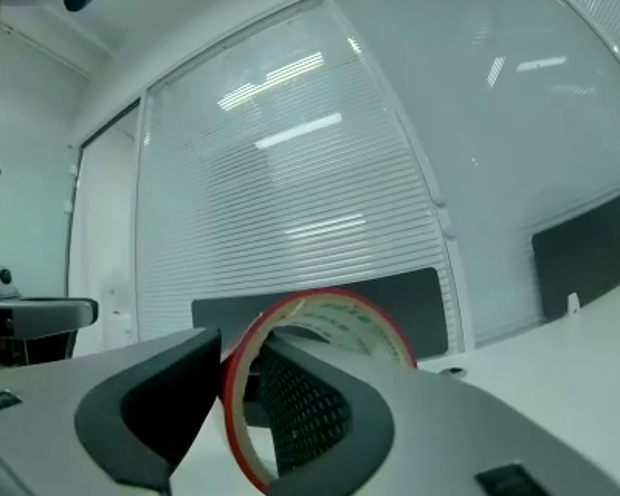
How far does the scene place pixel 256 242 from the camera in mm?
809

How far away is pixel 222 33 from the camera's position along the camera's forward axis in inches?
36.66

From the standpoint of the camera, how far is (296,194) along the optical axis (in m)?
0.792

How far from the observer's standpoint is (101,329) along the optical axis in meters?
1.080

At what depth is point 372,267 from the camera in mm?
717

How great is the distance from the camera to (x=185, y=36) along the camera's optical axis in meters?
1.009

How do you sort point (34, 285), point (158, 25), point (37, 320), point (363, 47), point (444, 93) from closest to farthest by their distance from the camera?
point (37, 320) → point (444, 93) → point (363, 47) → point (34, 285) → point (158, 25)

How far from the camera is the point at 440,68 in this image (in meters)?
0.686

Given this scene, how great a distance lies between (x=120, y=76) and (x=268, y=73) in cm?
145.3

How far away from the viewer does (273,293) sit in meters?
0.727

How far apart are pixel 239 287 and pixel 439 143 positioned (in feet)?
2.666

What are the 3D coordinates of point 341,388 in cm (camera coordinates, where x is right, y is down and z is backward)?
(1.1, 4.2, -6.9)

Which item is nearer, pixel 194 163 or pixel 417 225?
pixel 417 225

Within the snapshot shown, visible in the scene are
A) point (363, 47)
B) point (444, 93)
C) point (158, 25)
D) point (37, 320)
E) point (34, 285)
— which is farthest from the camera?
point (158, 25)

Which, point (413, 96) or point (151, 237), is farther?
point (151, 237)

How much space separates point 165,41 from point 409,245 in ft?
6.490

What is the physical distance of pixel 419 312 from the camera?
2.085ft

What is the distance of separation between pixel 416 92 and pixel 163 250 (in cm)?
117.9

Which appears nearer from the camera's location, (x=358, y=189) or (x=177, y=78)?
(x=358, y=189)

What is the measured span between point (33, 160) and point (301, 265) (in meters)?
2.061

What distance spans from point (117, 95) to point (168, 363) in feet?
6.728

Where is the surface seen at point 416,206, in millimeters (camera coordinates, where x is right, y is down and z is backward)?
(319, -114, -698)

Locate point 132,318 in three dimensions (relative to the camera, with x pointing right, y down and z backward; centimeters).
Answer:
(-79.7, 36.5, -88.2)
